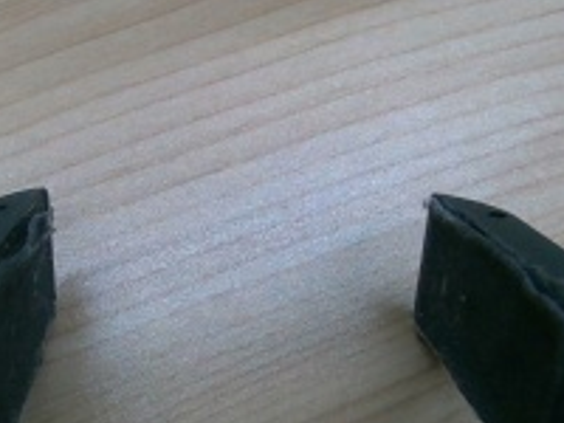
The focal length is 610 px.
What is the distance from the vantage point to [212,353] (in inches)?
4.06

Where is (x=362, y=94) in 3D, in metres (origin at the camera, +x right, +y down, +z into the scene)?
(0.016, -0.025, 0.136)

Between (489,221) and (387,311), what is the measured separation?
31 mm

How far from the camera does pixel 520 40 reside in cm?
15.0

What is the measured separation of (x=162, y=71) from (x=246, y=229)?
1.65 inches

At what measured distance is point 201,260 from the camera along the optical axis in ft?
0.364

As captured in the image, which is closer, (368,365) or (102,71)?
(368,365)

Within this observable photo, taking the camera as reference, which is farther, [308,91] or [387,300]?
[308,91]

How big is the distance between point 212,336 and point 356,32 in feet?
0.261

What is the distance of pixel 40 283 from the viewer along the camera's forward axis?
8.2cm

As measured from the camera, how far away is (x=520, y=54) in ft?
0.485

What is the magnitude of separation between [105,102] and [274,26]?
0.044 metres

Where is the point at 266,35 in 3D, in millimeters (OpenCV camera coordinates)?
(-4, -40, 140)

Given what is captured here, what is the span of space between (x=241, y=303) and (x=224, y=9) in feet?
0.238

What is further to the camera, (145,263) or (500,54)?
(500,54)

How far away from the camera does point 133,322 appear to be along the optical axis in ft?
0.339

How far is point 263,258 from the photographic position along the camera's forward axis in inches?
4.46

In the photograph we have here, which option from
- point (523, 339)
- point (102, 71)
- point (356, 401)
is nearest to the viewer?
point (523, 339)

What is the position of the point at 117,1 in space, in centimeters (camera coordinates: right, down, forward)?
(-3.9, -5.0, 13.9)

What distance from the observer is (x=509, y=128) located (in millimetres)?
136

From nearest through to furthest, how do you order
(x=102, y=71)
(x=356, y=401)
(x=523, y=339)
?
(x=523, y=339) → (x=356, y=401) → (x=102, y=71)

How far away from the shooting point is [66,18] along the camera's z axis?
0.135m

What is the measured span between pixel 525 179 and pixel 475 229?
52mm
